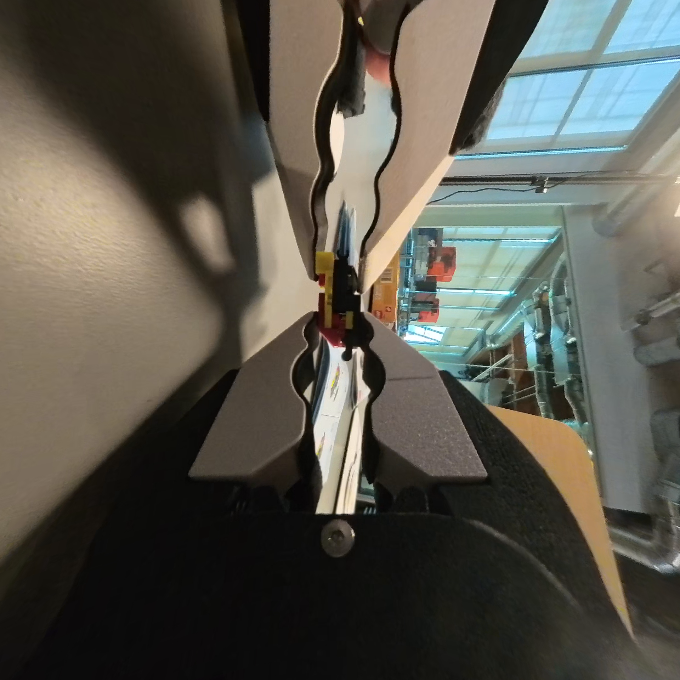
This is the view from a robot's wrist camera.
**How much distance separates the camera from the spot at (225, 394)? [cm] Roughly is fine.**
Estimated at 9 cm.

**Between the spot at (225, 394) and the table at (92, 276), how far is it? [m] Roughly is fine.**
They're about 0.04 m apart.

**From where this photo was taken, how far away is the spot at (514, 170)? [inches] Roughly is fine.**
125 in.

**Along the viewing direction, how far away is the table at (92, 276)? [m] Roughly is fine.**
Its depth is about 0.06 m.

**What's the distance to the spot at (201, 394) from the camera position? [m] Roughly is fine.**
It's about 0.10 m away.

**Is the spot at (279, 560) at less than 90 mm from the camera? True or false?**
true

